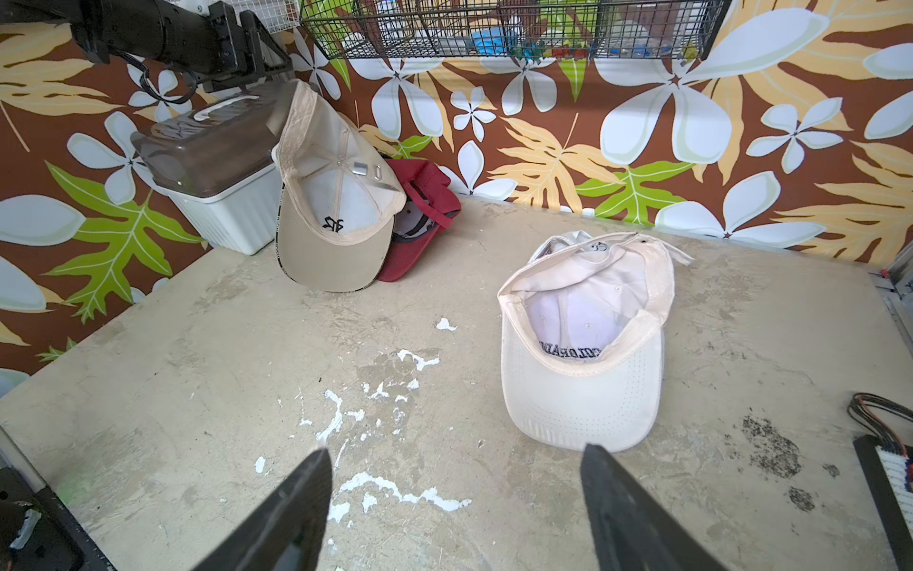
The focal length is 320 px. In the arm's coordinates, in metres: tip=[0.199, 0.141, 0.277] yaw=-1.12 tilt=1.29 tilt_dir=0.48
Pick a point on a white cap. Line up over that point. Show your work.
White cap: pixel (587, 300)
Spot straight below the gripper: below the image
Error right in the image ~ 0.164 m
Error up in the image ~ 0.288 m
Image right, in the arm's axes = (cos(yaw), sin(yaw)) = (cos(-1.12), sin(-1.12)) = (0.436, -0.900)
Image up, in the arm's axes = (-sin(yaw), cos(yaw)) = (0.900, 0.436)
Move = error right * image right + error up * image up = 0.164 * (0.436, -0.900) + 0.288 * (0.900, 0.436) = (0.331, -0.022) m
Goal = tip + move = (0.199, 0.141) + (0.331, -0.022) = (0.530, 0.119) m
Length of the move = sqrt(0.331**2 + (-0.022)**2) = 0.332 m
Lined up before the move (within 0.02 m)? 0.332 >= 0.02, so no
